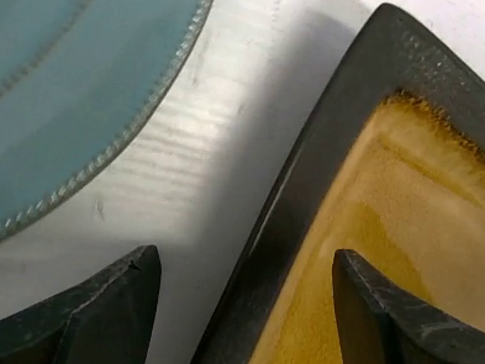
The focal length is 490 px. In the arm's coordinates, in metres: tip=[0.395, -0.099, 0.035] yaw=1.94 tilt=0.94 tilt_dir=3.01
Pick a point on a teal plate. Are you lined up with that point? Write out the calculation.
Teal plate: pixel (38, 27)
Spot straight below the gripper: (243, 259)
Gap right in the image ≈ -0.055 m
Gap up in the image ≈ 0.063 m
Image right, in the arm's axes = (cos(yaw), sin(yaw)) = (cos(1.94), sin(1.94)) = (-0.361, 0.933)
Image up, in the arm's axes = (-sin(yaw), cos(yaw)) = (-0.933, -0.361)
Move = gap right * image right + gap up * image up = -0.055 * (-0.361, 0.933) + 0.063 * (-0.933, -0.361) = (-0.039, -0.074) m
Goal = tip + move = (0.395, -0.099) + (-0.039, -0.074) = (0.356, -0.173) m
Length of the move = sqrt((-0.039)^2 + (-0.074)^2) = 0.084 m
Lined up (within 0.02 m)? 0.084 >= 0.02, so no
